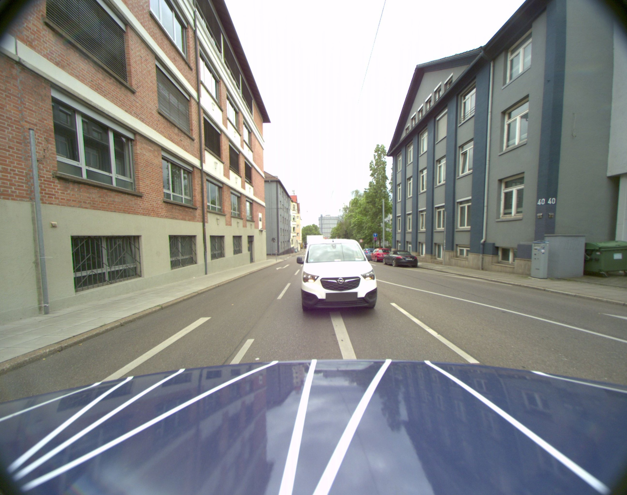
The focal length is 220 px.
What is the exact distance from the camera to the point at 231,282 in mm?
11163

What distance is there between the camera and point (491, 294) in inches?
309

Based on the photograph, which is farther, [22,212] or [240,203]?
[240,203]

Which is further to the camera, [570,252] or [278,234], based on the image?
[278,234]

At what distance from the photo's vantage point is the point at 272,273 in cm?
1476

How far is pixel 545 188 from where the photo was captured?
9859mm

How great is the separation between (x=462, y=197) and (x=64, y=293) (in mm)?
20166

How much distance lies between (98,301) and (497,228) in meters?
18.2

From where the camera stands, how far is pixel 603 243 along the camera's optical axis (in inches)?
395

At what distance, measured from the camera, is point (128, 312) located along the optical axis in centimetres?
594

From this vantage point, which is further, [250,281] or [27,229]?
[250,281]

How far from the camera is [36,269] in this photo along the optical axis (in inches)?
200

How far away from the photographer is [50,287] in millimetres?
5380

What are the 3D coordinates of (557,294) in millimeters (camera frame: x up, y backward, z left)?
(-1539, -7552, -8313)

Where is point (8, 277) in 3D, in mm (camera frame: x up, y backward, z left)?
(-580, -4644, 6466)

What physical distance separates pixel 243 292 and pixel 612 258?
14.8m

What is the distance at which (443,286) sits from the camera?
30.2 feet

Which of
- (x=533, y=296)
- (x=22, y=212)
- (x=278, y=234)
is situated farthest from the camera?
(x=278, y=234)

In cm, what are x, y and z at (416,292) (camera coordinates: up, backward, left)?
(-153, -787, -365)

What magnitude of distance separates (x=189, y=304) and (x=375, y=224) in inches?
1444

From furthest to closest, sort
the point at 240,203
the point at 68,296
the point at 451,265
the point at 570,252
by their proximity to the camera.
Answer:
the point at 240,203, the point at 451,265, the point at 570,252, the point at 68,296

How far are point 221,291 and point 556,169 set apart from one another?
15.4m

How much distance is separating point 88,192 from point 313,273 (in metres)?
6.97
